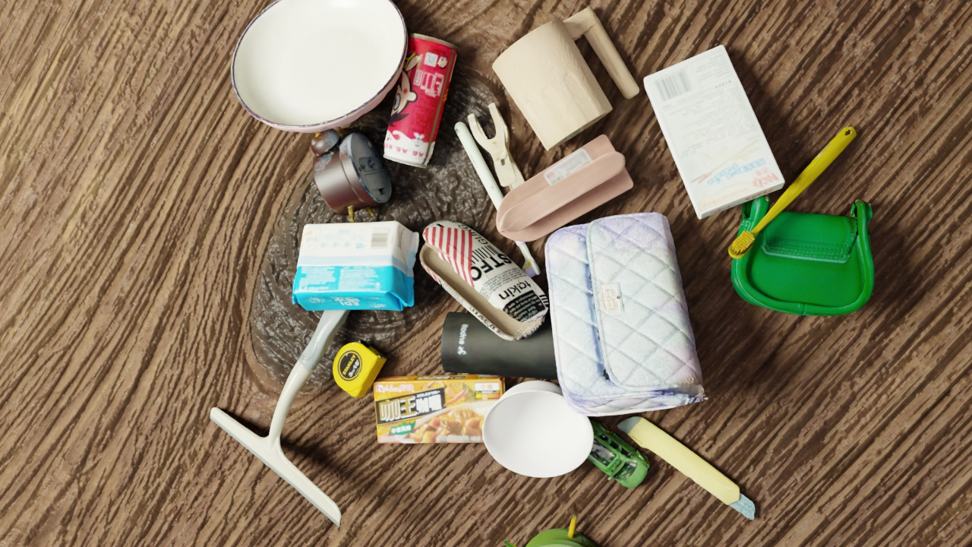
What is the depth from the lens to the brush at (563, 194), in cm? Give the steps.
Opposite edges: (497, 227), (624, 156)
Actual size parallel to the image plane ≈ 15.0 cm
Size in the image = √((624 - 497)² + (227 - 156)²) = 145 px
Focal length ≈ 700 px
Depth = focal length · actual size / size in the image = 700 · 15.0 / 145 = 72.4 cm
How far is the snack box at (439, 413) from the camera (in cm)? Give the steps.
Opposite edges: (372, 394), (504, 392)
Actual size parallel to the image plane ≈ 15.4 cm
Size in the image = √((504 - 372)² + (394 - 392)²) = 132 px
Depth = focal length · actual size / size in the image = 700 · 15.4 / 132 = 81.7 cm
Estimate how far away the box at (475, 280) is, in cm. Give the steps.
Opposite edges: (425, 227), (538, 328)
Actual size parallel to the image plane ≈ 16.4 cm
Size in the image = √((538 - 425)² + (328 - 227)²) = 152 px
Depth = focal length · actual size / size in the image = 700 · 16.4 / 152 = 75.5 cm
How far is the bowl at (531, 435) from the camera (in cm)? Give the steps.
Opposite edges: (481, 430), (593, 430)
Actual size parallel to the image plane ≈ 12.2 cm
Size in the image = 593 - 481 = 112 px
Depth = focal length · actual size / size in the image = 700 · 12.2 / 112 = 76.2 cm
